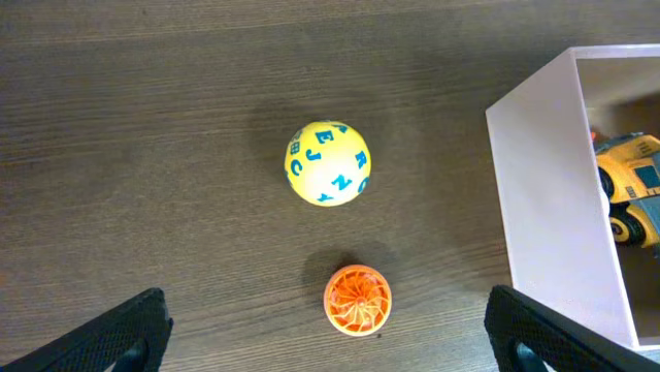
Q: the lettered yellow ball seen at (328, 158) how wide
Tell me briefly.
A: Maybe 0.063 meters.
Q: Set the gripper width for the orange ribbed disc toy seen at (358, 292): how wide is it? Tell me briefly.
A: About 0.051 meters, judging by the image.
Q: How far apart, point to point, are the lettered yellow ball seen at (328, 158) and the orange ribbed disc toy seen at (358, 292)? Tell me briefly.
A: Just about 0.104 meters.
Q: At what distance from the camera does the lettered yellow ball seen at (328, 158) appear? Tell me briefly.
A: Its depth is about 0.232 meters.
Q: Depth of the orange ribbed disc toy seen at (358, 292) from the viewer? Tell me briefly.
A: I'd estimate 0.252 meters.
